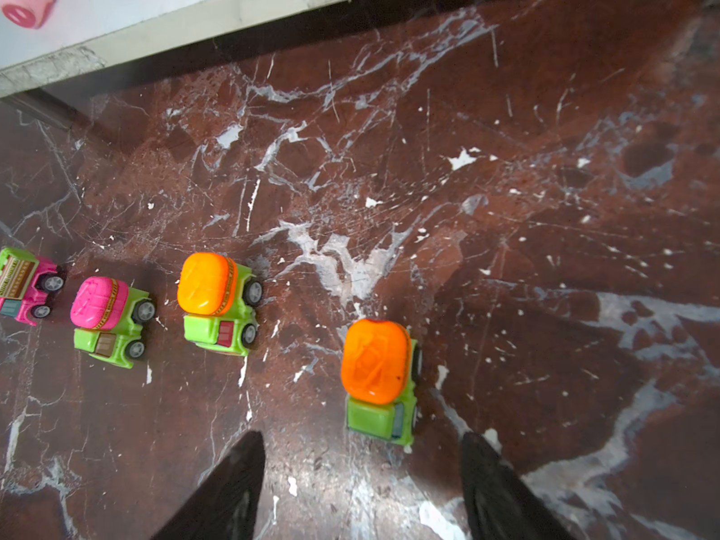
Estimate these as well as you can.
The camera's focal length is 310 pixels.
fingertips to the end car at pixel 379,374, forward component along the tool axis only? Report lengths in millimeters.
around 23 millimeters
